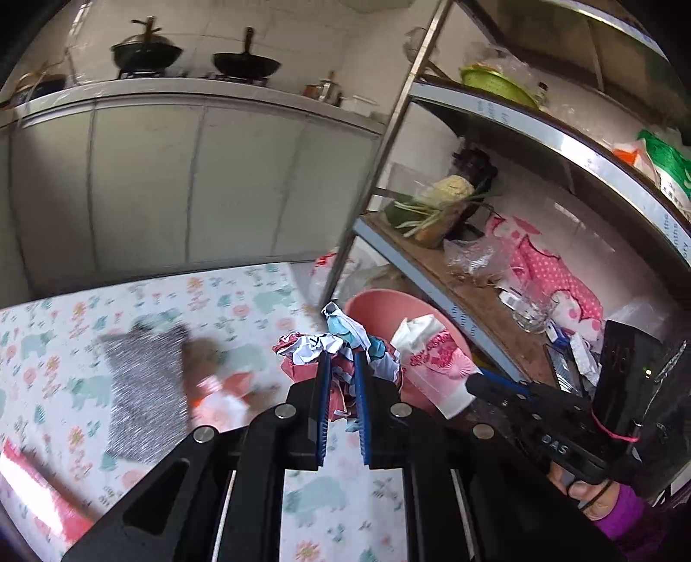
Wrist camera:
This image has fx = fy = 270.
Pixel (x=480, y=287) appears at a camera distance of 54.2 cm.
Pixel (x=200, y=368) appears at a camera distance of 24.5 cm.
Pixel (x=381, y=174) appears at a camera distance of 65.7 cm.
